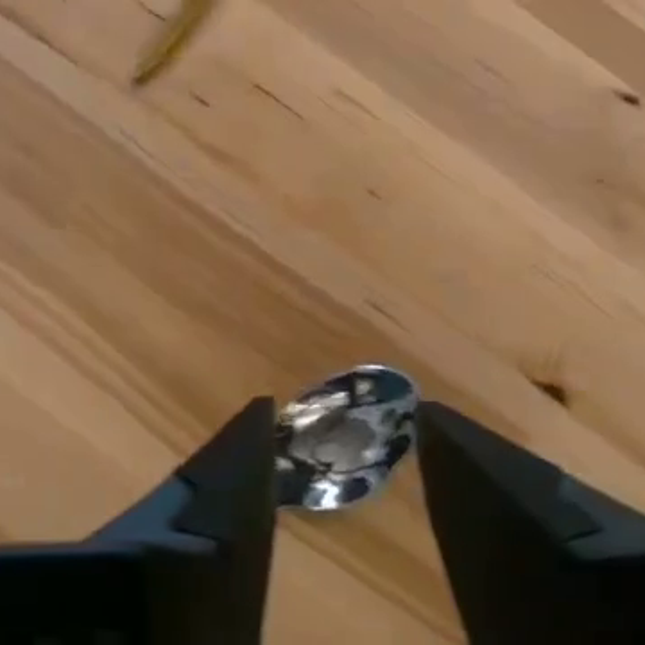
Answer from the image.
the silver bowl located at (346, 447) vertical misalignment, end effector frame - 3.2cm down
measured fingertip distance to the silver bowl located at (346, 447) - 5.3cm
